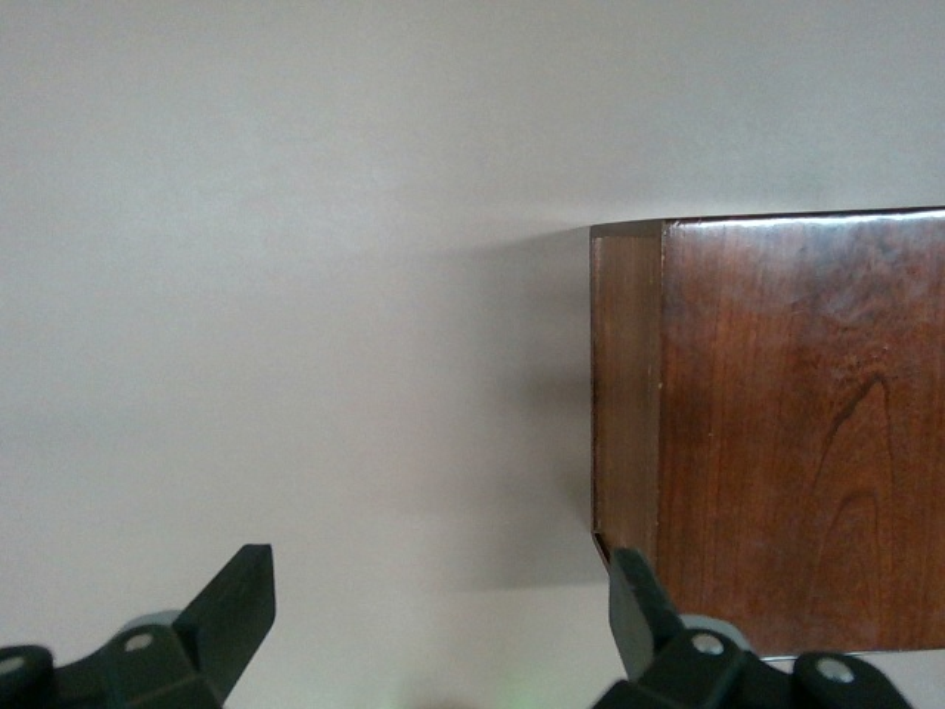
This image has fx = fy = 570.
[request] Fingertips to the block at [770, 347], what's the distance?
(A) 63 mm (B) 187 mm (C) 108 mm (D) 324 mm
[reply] (D)
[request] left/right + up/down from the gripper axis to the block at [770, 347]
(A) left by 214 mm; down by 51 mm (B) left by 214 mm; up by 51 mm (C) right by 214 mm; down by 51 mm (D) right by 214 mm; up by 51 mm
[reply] (D)
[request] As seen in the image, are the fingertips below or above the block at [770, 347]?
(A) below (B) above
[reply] (A)
